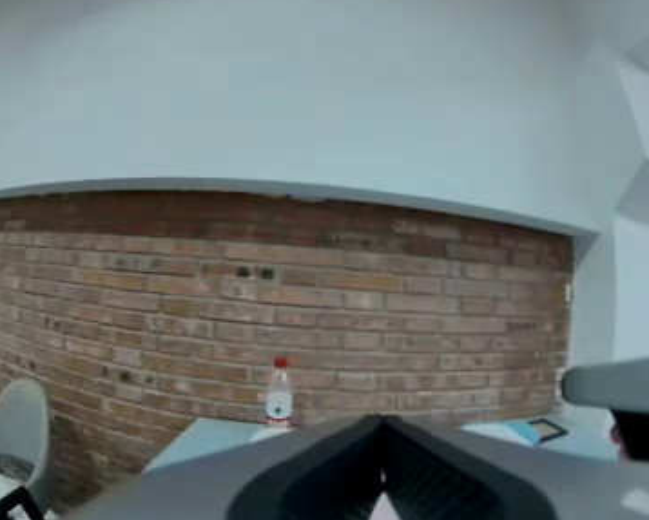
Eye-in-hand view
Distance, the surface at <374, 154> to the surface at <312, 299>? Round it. 0.43 m
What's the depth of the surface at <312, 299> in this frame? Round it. 0.78 m
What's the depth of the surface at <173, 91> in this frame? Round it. 0.75 m
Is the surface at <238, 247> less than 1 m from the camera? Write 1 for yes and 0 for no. 1
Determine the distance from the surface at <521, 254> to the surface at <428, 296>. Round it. 0.37 m
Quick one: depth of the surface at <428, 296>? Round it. 0.77 m
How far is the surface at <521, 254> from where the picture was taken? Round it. 0.78 m
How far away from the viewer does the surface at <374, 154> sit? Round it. 0.69 m
